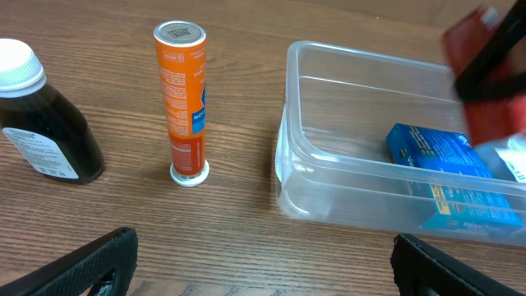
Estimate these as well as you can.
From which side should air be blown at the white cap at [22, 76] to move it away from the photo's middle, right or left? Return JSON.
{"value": "right"}
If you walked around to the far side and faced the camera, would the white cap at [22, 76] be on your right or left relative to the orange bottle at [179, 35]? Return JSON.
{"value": "right"}
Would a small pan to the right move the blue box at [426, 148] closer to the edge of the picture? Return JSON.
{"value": "no"}
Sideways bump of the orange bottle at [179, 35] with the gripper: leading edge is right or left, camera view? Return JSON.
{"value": "left"}
